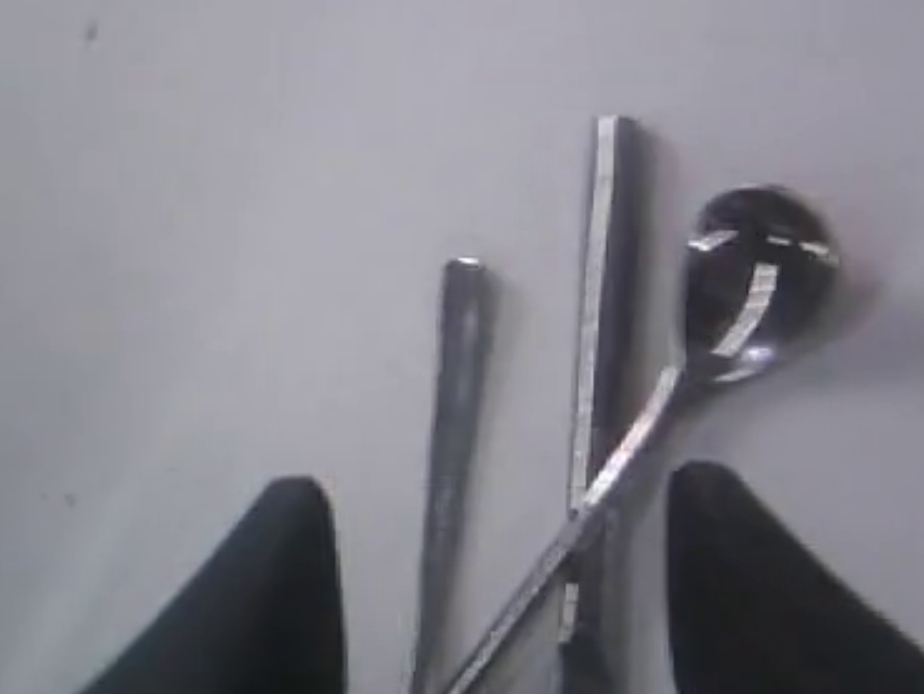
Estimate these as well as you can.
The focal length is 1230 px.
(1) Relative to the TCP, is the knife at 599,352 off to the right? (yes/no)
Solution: yes
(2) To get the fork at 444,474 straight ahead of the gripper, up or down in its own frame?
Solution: down
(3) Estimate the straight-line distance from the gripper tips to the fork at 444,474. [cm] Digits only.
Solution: 16.8
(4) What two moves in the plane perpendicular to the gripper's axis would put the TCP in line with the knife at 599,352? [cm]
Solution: right: 3.0, down: 3.5
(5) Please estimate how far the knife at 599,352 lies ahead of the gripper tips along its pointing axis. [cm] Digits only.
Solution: 15.5
